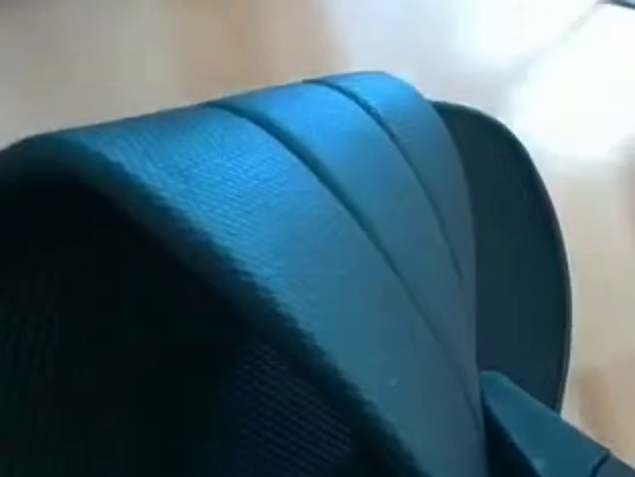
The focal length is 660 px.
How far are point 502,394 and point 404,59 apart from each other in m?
0.125

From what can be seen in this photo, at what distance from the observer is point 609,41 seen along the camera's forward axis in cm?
22.7

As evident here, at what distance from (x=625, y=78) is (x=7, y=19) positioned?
0.615 ft

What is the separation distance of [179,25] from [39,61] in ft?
0.109

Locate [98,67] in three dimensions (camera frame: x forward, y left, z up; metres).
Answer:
(0.159, 0.048, 0.038)

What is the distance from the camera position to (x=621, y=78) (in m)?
0.224

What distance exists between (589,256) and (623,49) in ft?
0.288

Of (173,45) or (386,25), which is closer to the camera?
(173,45)

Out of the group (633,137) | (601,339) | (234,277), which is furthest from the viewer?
(633,137)

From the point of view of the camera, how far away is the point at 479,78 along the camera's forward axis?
19.9 cm

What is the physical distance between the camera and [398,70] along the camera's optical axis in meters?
0.189

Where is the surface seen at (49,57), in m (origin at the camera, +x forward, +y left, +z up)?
(0.156, 0.057, 0.039)

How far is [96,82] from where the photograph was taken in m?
0.157

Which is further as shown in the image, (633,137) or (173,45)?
(633,137)

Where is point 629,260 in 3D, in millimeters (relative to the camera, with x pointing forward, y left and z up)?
(196, -98, -7)

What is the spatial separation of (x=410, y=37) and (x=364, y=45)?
0.016 m

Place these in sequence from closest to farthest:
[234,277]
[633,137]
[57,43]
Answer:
1. [234,277]
2. [57,43]
3. [633,137]

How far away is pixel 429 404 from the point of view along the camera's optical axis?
0.069 m

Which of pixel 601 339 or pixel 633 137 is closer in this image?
pixel 601 339

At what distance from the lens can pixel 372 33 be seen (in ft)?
0.623

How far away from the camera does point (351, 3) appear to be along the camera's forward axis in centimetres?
19.1

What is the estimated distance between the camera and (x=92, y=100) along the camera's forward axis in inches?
6.12

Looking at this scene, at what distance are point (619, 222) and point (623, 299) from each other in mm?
26
